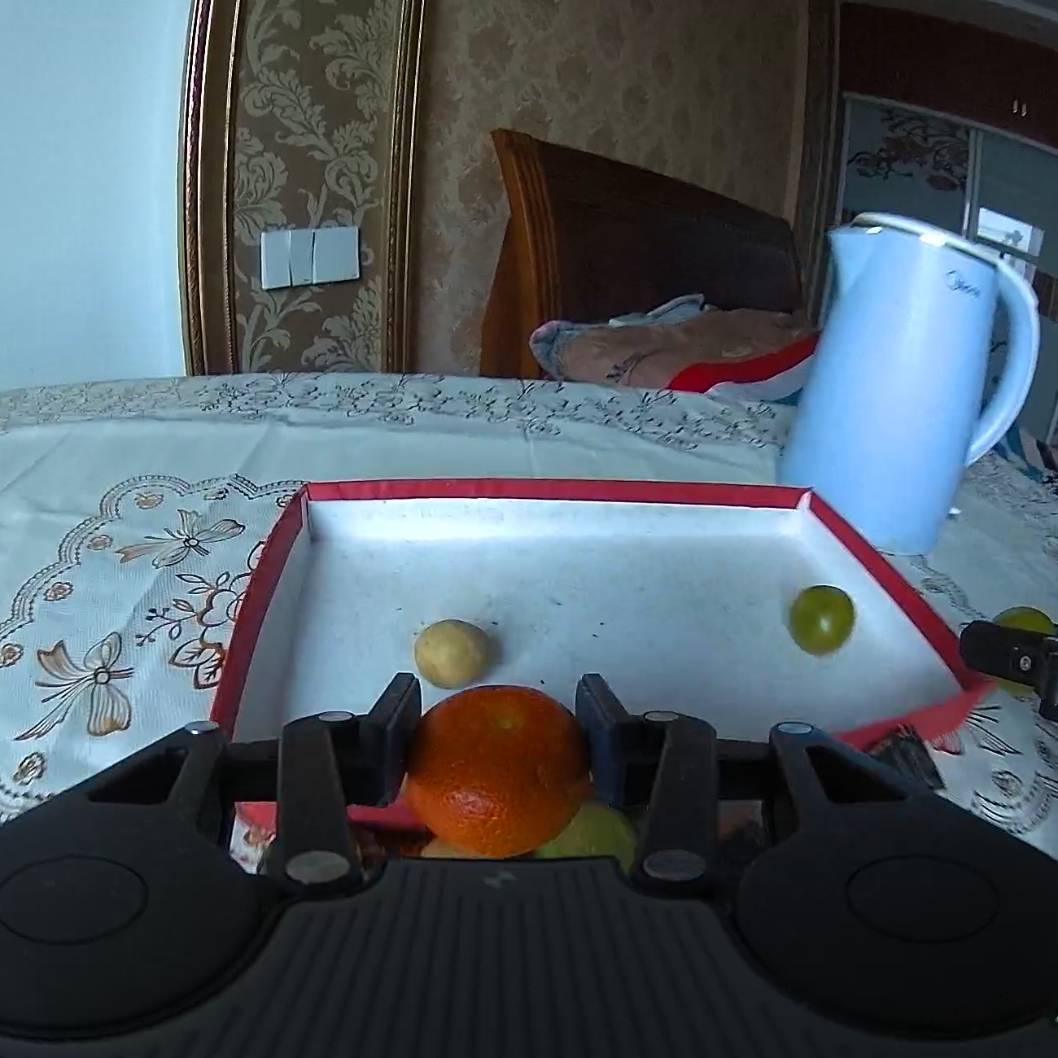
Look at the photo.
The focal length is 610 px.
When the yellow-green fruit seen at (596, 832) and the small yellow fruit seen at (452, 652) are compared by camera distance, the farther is the small yellow fruit.
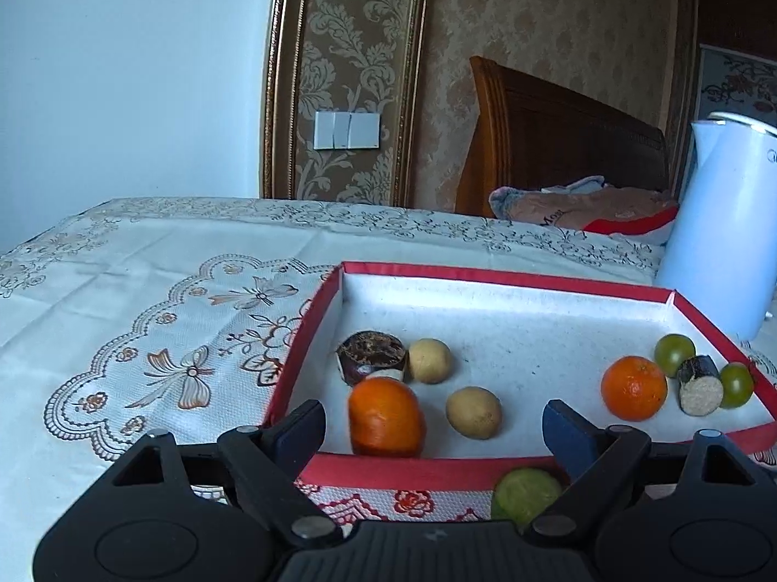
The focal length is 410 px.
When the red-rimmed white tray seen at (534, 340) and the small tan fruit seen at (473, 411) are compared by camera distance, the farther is the red-rimmed white tray.
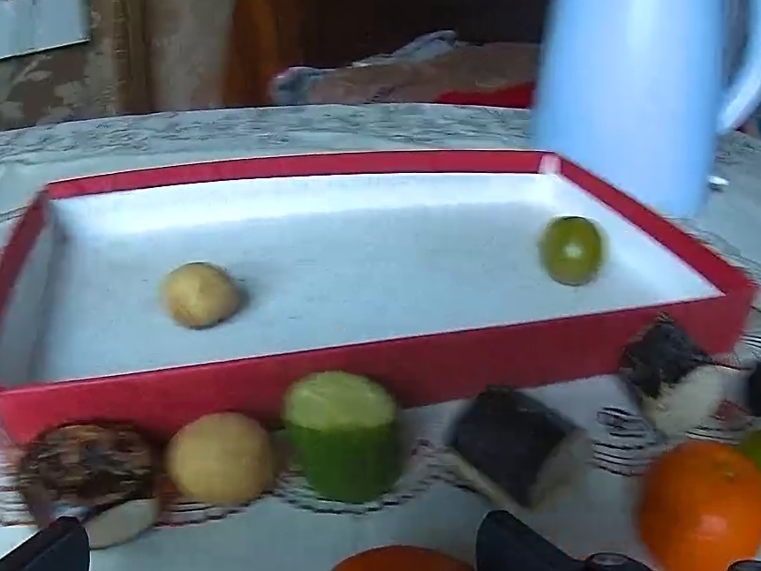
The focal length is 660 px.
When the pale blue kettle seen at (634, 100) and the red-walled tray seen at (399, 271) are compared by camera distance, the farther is the pale blue kettle.
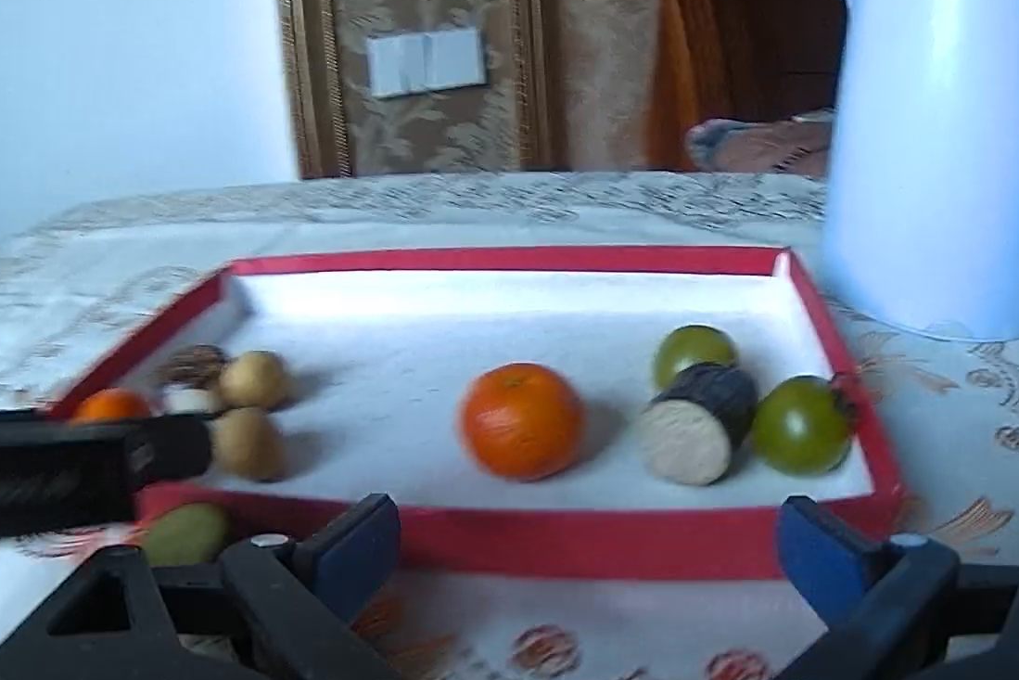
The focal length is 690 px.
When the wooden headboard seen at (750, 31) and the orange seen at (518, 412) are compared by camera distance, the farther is the wooden headboard.
